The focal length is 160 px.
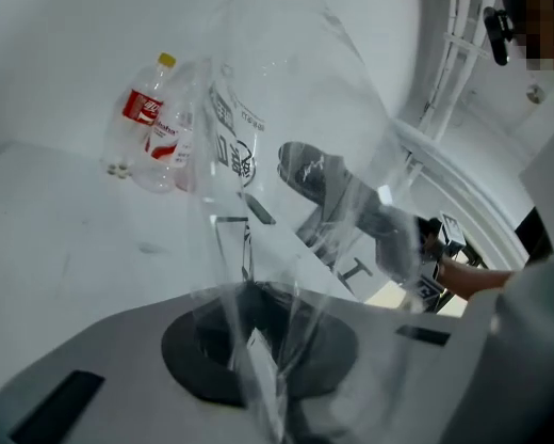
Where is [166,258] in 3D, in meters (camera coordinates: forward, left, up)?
(0.206, 0.163, -0.059)

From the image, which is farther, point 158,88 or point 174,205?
point 174,205

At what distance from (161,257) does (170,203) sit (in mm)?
142

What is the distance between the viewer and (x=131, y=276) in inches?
5.85

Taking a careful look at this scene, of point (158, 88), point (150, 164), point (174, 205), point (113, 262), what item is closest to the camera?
point (113, 262)

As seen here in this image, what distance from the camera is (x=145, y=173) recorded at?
248 millimetres

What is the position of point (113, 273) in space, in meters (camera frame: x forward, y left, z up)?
(0.132, 0.191, -0.069)

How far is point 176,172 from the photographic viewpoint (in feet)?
0.954

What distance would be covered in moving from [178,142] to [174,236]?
0.559 ft

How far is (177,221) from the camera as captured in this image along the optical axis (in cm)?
27.4

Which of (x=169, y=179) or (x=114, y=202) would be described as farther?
(x=169, y=179)

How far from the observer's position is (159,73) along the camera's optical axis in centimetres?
15.9

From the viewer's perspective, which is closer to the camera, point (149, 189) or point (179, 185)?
point (149, 189)

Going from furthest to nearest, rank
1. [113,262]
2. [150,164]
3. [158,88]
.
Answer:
[150,164] > [158,88] > [113,262]

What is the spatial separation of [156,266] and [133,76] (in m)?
0.317

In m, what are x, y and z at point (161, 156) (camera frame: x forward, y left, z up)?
(0.233, 0.211, 0.119)

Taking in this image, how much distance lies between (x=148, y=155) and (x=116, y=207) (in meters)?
0.114

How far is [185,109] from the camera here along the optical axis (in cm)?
24.1

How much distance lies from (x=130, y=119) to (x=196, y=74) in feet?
0.492

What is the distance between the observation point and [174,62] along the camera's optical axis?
0.163 metres

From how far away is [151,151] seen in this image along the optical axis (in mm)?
223

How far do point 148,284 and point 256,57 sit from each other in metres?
0.489

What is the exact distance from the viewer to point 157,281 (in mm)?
173
